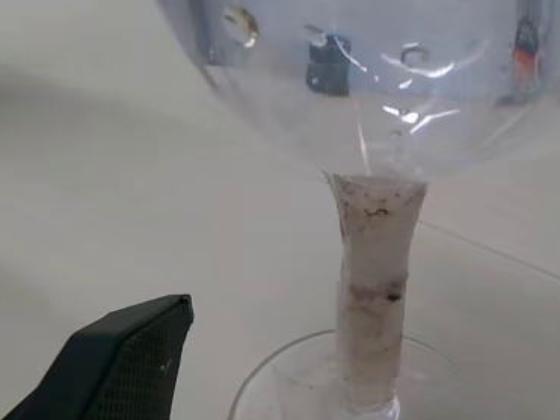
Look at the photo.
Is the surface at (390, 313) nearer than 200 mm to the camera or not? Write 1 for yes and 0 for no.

1

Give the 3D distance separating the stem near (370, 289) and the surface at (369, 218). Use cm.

1.7

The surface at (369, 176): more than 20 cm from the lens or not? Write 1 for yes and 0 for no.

0

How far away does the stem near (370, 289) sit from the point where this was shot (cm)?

10.7

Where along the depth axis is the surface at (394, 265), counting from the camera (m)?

0.103

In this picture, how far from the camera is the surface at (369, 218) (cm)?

9.7

